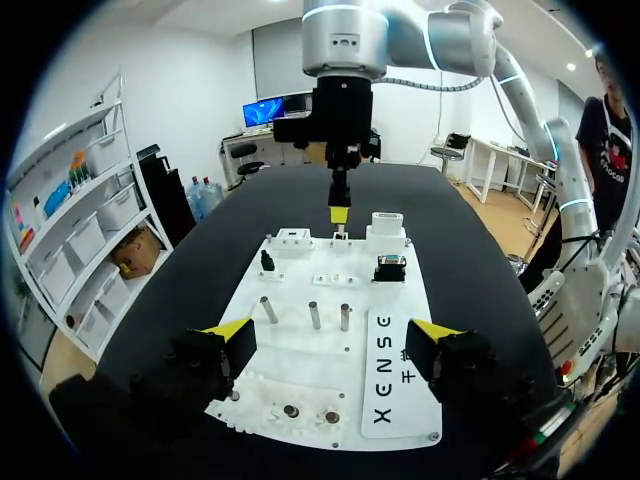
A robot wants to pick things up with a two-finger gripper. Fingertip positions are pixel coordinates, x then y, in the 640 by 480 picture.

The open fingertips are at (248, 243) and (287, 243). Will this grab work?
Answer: No

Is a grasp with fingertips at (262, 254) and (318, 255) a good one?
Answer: No

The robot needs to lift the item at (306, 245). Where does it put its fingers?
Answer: [[267, 244], [320, 246]]

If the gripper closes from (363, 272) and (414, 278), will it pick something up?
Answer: Yes

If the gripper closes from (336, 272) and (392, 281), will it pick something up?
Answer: No

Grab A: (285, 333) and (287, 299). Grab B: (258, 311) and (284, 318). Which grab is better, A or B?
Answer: B

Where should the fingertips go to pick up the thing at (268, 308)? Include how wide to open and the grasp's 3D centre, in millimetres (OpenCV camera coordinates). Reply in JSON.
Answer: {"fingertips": [[258, 320], [283, 310]], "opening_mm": 33, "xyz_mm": [-67, 81, 224]}

